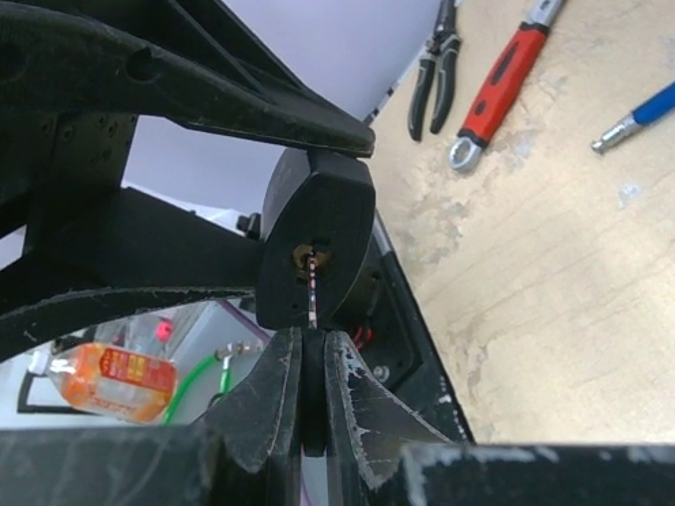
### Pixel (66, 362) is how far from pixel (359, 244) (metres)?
0.778

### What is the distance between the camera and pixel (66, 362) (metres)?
0.827

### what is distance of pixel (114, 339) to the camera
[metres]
1.497

